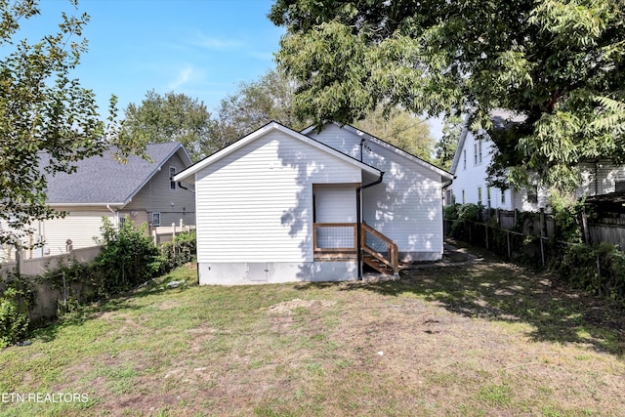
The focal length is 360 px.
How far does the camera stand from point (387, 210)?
543 inches

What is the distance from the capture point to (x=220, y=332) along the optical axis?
258 inches

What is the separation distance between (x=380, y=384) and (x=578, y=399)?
2056 millimetres

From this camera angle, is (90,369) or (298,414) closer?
(298,414)

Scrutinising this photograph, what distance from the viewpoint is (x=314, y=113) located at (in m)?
7.88

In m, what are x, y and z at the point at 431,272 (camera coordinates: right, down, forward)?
(3.75, 2.04, 11.33)

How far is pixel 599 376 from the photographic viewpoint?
424 centimetres

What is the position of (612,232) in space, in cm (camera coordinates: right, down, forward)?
(656, 53, 783)

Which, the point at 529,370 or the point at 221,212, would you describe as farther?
the point at 221,212

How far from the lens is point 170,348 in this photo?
19.1ft

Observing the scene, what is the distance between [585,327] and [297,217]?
7208 millimetres

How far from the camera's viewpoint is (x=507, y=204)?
709 inches

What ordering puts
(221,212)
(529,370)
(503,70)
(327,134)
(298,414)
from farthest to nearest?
1. (327,134)
2. (221,212)
3. (503,70)
4. (529,370)
5. (298,414)

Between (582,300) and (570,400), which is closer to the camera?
(570,400)

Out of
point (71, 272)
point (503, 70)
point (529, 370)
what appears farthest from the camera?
point (71, 272)

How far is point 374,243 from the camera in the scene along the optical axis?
45.1 feet

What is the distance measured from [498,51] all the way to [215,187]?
8.17 meters

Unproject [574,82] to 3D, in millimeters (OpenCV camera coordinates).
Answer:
(5463, -2625, 7461)

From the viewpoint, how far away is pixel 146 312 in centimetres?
805

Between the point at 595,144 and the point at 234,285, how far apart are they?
9353 mm

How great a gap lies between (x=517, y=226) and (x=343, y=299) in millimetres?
7800

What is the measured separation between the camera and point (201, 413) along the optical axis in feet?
12.5

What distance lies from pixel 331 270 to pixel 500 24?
735 centimetres
